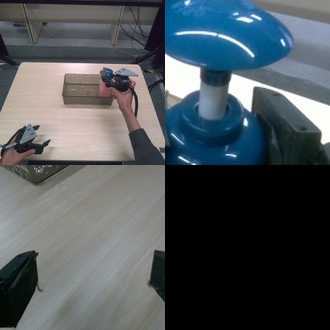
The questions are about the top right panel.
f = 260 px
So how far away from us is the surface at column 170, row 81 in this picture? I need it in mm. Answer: 384 mm.
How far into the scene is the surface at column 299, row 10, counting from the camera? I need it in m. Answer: Looks like 1.514 m.
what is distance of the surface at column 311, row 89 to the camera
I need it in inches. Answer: The camera is 63.5 in from the surface at column 311, row 89.
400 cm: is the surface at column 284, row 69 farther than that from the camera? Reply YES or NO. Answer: NO
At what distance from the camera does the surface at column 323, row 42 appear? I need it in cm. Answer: Maybe 208.0 cm.
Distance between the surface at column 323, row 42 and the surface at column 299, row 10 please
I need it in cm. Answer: Looks like 63.0 cm.
